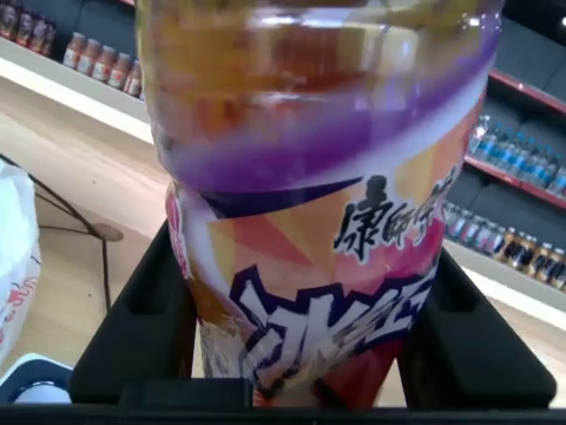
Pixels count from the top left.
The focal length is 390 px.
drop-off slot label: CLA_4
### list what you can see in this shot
A bottle with a colourful label up close, black gripper fingers, a white plastic bag, a light wood-look surface, a black cable and shelves of bottles.

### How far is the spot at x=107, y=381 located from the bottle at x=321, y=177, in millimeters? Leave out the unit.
48

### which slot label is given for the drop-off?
CLA_4

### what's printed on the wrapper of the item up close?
Chinese characters on a colourful label

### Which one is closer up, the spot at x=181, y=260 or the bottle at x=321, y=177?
bottle at x=321, y=177

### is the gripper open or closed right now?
It's open, with its black fingers apart on either side of the bottle.

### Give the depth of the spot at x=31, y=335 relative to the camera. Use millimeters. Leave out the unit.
313

